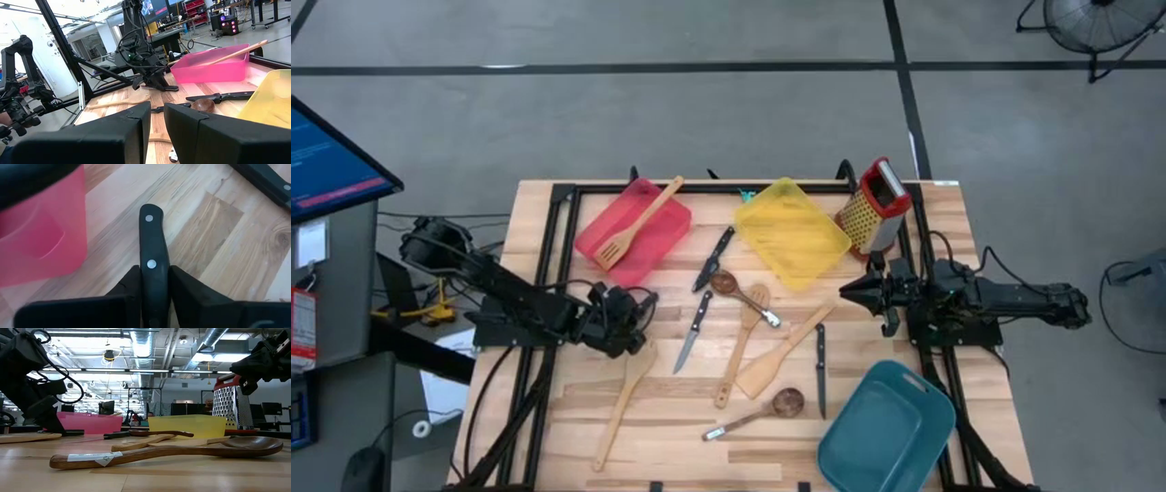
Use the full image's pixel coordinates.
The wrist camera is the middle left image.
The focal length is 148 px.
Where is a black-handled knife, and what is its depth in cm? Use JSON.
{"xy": [153, 250], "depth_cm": 9.6}
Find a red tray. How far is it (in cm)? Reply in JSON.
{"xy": [43, 236], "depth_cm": 11.2}
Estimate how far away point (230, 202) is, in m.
0.135
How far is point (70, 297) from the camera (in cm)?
10.7
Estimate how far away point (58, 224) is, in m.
0.118
